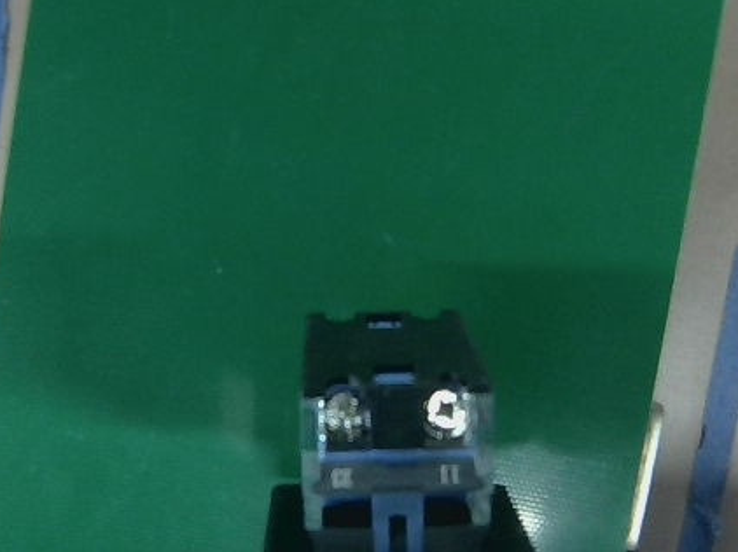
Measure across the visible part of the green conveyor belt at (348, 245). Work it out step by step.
Real size ~ 15.8 cm
Opposite edges: (6, 196), (669, 291)
Size in pixels = sqrt((669 - 6)**2 + (291 - 196)**2) = 670 px
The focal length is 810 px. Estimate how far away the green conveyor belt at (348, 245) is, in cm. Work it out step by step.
Depth = focal length * real size / size in pixels = 810 * 15.8 / 670 = 19.1 cm
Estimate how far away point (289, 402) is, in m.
0.193
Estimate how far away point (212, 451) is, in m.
0.195
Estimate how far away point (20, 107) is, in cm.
19.6
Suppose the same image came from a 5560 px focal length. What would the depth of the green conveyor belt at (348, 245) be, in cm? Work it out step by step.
Depth = focal length * real size / size in pixels = 5560 * 15.8 / 670 = 131.1 cm
